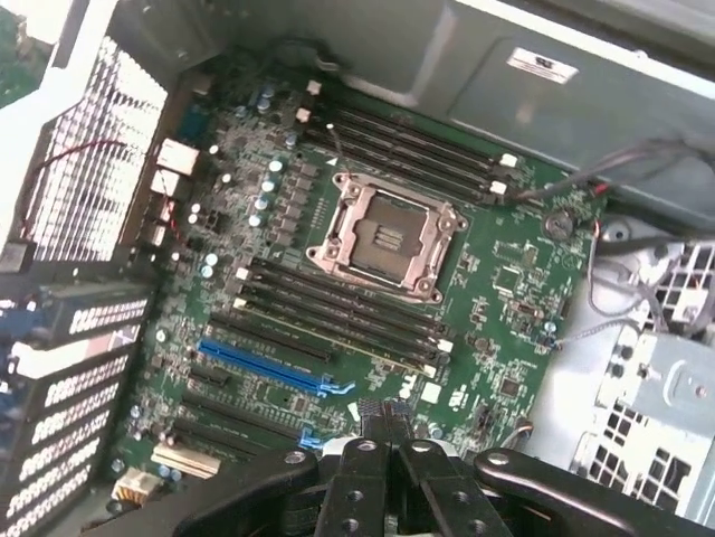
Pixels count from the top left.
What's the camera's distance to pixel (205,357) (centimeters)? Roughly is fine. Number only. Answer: 32
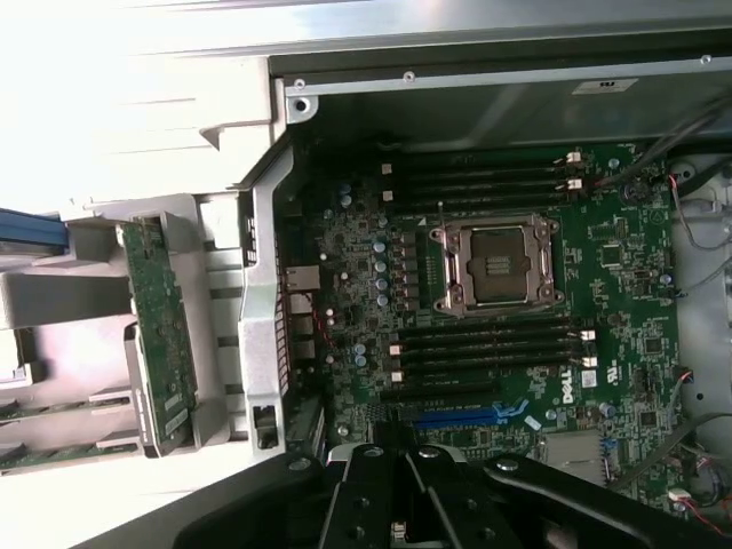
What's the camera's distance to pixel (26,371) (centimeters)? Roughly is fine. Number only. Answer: 35
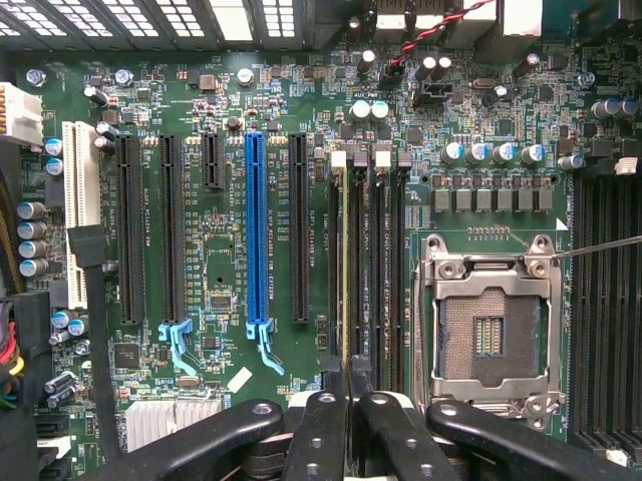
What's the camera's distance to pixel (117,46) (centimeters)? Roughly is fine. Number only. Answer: 19
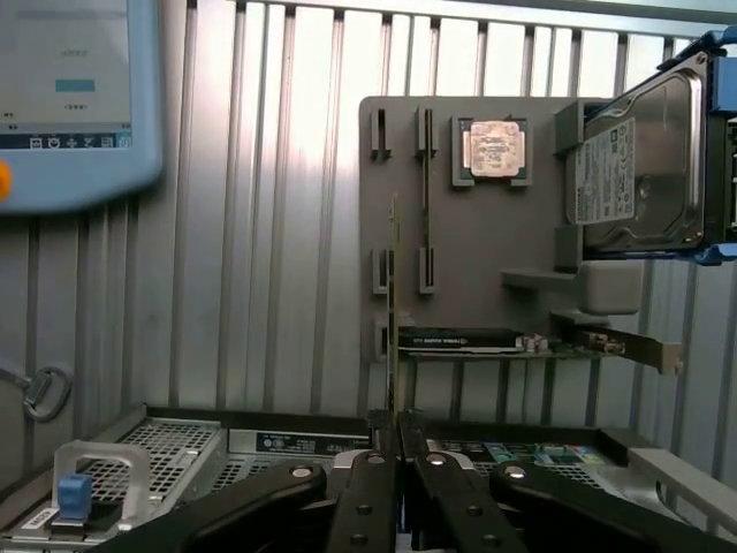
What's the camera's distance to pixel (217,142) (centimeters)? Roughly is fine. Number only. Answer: 37
